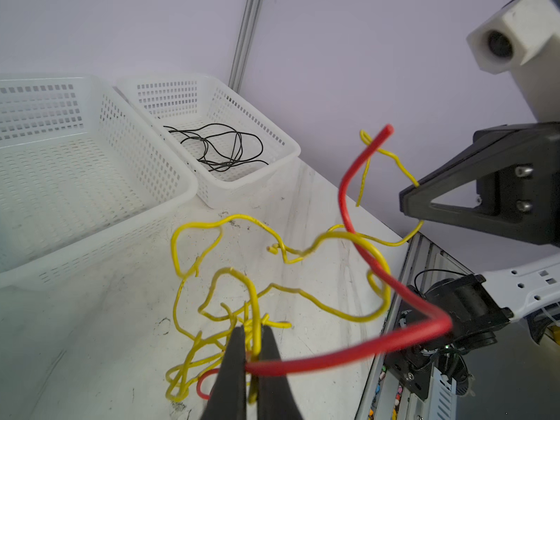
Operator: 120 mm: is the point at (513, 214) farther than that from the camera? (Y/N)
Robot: Y
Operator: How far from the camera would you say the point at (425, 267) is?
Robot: The camera is 626 mm from the point at (425, 267).
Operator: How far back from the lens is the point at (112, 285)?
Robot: The point at (112, 285) sits about 307 mm away.
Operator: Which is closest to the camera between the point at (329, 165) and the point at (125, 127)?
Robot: That would be the point at (125, 127).
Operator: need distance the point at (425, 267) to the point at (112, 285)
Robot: 668 mm
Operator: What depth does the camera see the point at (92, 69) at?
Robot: About 442 mm.
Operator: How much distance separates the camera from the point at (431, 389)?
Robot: Roughly 418 mm.
